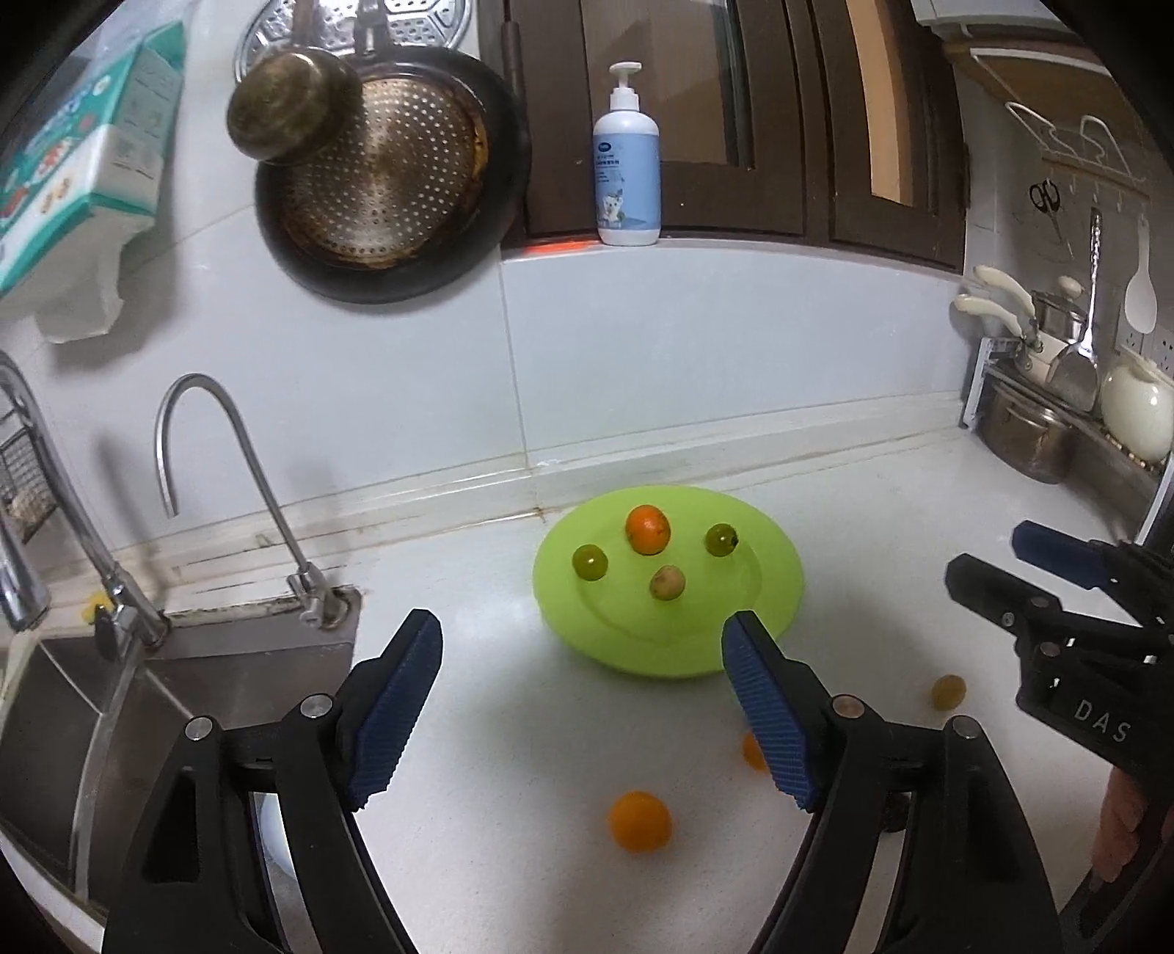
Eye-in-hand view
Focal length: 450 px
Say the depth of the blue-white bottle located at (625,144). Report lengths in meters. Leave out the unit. 0.299
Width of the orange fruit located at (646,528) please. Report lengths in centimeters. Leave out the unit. 3.8
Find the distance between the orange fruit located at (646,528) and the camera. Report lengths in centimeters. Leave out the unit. 37.1
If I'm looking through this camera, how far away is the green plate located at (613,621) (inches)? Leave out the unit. 13.0
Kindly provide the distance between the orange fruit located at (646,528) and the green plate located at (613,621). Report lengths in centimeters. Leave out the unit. 8.4
